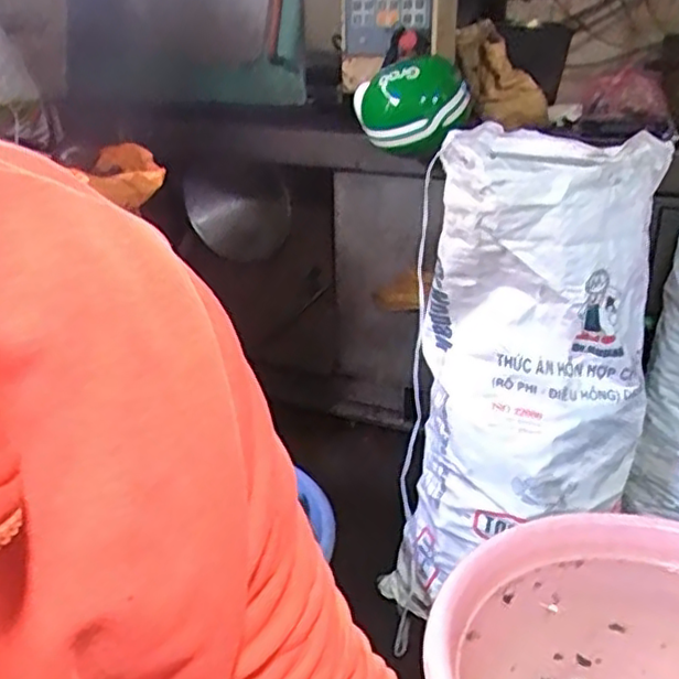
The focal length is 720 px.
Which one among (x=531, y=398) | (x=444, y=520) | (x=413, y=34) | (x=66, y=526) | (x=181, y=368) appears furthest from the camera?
(x=413, y=34)

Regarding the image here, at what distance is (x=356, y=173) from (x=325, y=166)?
138 millimetres

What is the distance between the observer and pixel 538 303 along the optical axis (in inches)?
46.44

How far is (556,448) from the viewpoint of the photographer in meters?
1.233

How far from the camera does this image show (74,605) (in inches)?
7.20

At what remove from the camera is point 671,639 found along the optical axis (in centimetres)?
77.6

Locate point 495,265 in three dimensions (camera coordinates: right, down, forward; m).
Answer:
(0.254, -0.121, 1.176)

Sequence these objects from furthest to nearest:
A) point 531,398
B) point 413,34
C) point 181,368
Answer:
point 413,34 → point 531,398 → point 181,368

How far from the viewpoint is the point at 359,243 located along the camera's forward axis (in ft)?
6.680

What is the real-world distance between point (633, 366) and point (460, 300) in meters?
0.313

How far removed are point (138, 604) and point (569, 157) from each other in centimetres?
131.6

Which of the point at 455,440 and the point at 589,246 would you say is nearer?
the point at 589,246

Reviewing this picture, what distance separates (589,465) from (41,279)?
120.4cm

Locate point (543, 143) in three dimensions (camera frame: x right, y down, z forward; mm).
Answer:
(388, -371, 1368)

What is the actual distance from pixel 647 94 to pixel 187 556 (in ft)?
7.819

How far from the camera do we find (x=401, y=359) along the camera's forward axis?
1.999 metres

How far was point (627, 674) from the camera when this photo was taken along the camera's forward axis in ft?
2.455

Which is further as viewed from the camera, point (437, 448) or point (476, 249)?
point (437, 448)

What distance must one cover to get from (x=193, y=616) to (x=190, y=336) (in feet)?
0.269

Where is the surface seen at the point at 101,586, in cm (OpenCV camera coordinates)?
(-6.2, 6.4, 18.7)

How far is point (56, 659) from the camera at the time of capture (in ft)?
0.598

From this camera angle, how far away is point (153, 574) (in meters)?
0.197

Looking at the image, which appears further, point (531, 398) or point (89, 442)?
point (531, 398)
